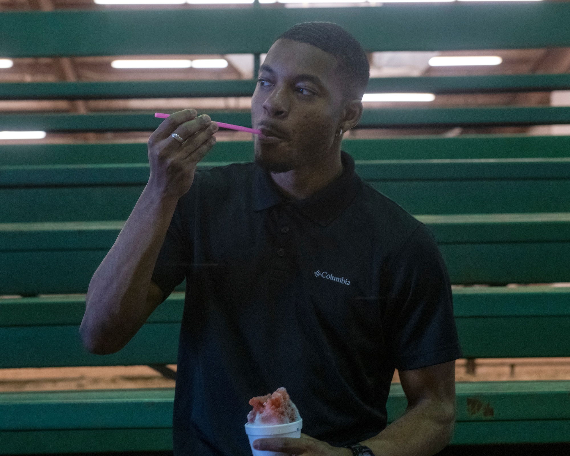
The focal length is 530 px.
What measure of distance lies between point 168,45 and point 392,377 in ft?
5.45

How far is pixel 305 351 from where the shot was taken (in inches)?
41.2

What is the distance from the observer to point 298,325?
41.6 inches

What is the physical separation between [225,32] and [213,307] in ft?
4.85

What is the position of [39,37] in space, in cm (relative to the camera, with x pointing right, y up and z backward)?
(-101, 78, -216)

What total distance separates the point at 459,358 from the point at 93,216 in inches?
59.0

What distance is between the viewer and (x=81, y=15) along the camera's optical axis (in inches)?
85.4

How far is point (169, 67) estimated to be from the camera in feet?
26.6

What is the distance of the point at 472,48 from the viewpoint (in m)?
2.21

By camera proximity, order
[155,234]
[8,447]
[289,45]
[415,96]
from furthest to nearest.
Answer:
[415,96] > [8,447] > [289,45] > [155,234]

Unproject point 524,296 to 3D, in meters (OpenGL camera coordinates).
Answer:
(0.87, -0.25, -1.90)

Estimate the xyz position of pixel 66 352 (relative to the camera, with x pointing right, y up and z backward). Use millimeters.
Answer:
(-774, -441, -1866)

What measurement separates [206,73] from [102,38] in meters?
6.39

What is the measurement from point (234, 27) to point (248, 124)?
1.34ft

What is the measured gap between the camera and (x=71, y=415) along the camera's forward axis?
5.76 feet

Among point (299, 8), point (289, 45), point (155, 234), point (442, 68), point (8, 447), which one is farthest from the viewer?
point (442, 68)

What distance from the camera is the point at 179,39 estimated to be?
2.19 metres

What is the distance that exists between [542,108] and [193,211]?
1753 mm

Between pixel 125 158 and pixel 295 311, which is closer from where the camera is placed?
pixel 295 311

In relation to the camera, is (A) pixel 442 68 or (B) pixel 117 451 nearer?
(B) pixel 117 451

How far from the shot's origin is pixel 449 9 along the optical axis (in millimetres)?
2184

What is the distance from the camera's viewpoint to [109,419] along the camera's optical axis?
175cm

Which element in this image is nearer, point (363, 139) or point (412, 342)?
point (412, 342)
